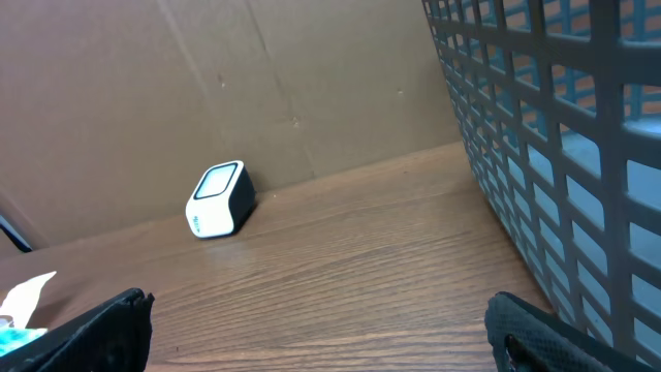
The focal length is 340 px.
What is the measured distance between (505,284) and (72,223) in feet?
3.134

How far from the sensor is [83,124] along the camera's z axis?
68.6cm

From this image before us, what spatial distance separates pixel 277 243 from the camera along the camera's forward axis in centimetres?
49.8

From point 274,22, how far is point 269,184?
0.994 ft

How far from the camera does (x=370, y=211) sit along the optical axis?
1.610 feet

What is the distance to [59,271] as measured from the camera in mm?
680

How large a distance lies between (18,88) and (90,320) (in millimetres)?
853

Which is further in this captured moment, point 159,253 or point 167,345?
point 159,253

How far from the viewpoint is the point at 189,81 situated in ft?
1.994

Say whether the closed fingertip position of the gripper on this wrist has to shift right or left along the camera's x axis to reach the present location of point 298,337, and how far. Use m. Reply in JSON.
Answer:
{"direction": "left", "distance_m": 0.028}

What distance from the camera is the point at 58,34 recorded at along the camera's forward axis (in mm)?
601

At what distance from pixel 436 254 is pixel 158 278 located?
41.8cm

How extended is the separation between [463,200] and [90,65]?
0.693 meters

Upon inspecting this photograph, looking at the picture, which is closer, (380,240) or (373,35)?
(380,240)

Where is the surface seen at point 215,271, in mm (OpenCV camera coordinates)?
(-163, 125, 485)

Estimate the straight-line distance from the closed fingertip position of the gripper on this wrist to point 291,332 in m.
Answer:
0.272

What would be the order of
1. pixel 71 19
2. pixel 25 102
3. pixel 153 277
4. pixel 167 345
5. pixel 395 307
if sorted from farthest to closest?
1. pixel 25 102
2. pixel 71 19
3. pixel 153 277
4. pixel 167 345
5. pixel 395 307

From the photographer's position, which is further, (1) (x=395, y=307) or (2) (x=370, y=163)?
(2) (x=370, y=163)

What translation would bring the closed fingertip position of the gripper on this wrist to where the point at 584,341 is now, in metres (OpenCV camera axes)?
(0.052, -0.003, -0.028)

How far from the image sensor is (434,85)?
0.554 m

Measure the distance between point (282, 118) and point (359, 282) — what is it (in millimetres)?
358

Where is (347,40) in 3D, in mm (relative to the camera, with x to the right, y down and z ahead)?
(32, -232, 539)

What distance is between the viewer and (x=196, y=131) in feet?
2.148

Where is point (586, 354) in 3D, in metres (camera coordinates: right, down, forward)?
(0.050, 0.033, 0.064)

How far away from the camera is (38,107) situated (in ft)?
2.239

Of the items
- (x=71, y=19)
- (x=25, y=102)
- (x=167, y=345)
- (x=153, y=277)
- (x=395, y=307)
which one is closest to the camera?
(x=395, y=307)

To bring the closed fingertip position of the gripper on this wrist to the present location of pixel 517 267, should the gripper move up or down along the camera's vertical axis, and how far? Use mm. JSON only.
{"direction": "down", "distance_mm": 44}
